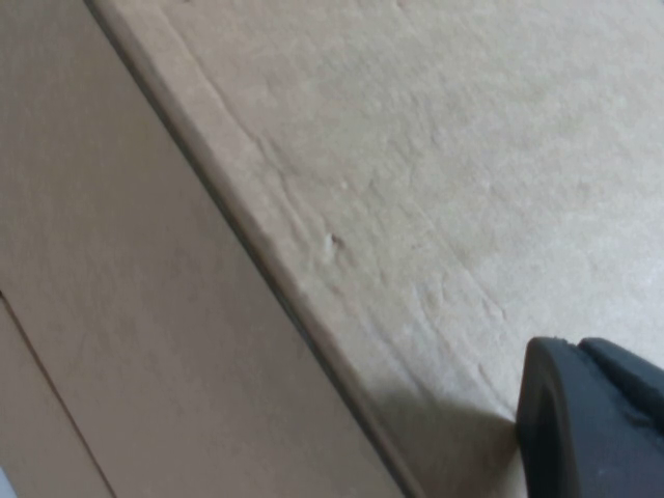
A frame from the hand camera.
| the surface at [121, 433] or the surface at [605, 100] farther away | The surface at [605, 100]. |
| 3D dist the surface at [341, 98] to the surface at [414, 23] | 59 mm. |
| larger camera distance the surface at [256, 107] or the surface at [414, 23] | The surface at [414, 23]. |
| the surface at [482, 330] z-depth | 143 mm. |
